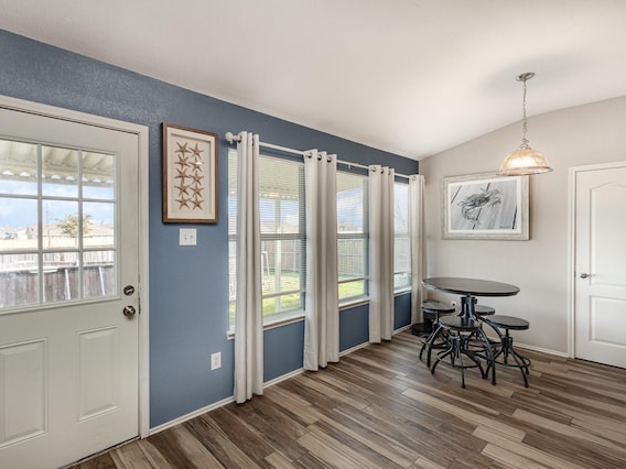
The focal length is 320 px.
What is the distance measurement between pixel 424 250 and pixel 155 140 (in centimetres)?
356

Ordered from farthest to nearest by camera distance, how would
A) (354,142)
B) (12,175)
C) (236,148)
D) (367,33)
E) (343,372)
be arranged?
(354,142)
(343,372)
(236,148)
(367,33)
(12,175)

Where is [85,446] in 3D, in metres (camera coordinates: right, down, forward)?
(-1.34, 1.25, 1.93)

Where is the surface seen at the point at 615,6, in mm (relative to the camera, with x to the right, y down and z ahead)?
(1823, -1377, 1915)

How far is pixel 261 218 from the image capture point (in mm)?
2815

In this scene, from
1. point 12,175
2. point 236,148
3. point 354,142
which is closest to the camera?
point 12,175

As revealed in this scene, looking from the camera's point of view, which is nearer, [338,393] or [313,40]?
[313,40]

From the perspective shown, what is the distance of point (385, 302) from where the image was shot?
12.7 feet

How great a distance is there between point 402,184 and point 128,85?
3.32 m

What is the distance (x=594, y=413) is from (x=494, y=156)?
2756 mm

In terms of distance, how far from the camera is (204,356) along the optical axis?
2.41 m

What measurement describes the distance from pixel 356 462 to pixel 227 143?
2.33 meters

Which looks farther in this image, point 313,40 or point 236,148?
point 236,148

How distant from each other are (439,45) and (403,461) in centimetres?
269

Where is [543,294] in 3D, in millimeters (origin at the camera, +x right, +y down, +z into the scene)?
(2604, 677, 3596)

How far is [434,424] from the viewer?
88.1 inches

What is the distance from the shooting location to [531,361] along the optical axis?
3.33m

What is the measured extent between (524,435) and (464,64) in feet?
8.79

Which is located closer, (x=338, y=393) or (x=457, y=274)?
(x=338, y=393)

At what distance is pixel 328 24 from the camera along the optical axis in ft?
6.36

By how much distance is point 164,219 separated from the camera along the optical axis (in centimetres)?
219

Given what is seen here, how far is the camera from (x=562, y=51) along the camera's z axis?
237 centimetres

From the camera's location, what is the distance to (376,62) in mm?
2350
